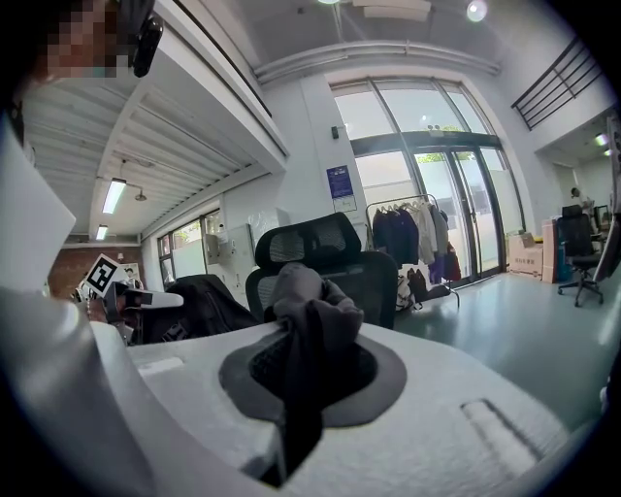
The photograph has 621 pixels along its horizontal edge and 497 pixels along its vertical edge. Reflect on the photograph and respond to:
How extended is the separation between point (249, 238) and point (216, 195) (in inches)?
56.47

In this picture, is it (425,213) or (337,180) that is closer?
(425,213)

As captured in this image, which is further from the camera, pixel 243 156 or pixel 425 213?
pixel 243 156

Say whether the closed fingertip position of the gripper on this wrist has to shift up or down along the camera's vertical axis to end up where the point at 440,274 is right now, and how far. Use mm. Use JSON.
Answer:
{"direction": "down", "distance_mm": 379}

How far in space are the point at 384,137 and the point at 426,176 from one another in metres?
0.951

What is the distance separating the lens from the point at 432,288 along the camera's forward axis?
1.646 meters

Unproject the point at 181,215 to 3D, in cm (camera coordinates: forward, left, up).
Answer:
(270.8, 305.3, 65.2)

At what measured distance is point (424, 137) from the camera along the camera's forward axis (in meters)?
1.842

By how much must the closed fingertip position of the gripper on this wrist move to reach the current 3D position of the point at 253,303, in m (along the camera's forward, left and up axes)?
(0.409, 0.222, -0.177)

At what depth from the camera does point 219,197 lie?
2.408 metres

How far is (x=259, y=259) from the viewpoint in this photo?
1.624 feet

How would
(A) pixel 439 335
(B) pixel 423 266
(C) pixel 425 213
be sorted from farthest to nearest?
(B) pixel 423 266 → (C) pixel 425 213 → (A) pixel 439 335

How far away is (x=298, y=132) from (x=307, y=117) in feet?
1.108

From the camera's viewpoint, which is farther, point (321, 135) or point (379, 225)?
point (321, 135)

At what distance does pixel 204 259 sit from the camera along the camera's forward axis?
283.9cm

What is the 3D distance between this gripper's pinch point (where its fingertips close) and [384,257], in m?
0.374

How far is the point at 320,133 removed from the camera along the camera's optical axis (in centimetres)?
200.5

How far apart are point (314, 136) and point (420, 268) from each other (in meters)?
2.533

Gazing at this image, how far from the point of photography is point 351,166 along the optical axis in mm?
1893

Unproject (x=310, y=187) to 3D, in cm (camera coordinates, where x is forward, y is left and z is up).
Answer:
(203.0, 5.1, 79.3)

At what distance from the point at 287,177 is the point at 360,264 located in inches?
81.43

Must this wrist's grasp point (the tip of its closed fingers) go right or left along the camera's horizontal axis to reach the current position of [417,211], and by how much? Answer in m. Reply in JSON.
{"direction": "right", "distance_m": 1.311}

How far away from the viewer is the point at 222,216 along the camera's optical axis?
7.809ft

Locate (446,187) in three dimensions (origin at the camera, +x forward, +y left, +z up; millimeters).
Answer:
(1859, -2215, 920)

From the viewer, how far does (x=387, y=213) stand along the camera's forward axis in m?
1.717

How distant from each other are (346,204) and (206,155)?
209.7 cm

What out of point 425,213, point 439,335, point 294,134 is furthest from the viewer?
point 294,134
